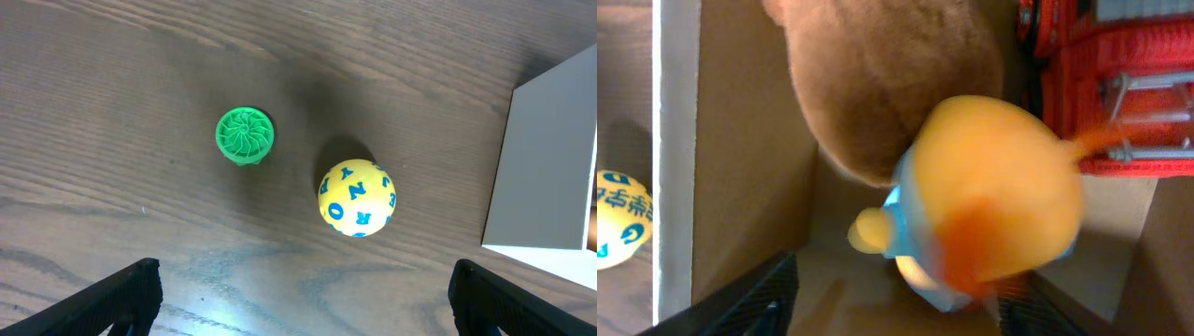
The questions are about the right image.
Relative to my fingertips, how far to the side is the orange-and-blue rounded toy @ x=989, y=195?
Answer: From here, 23 millimeters to the right.
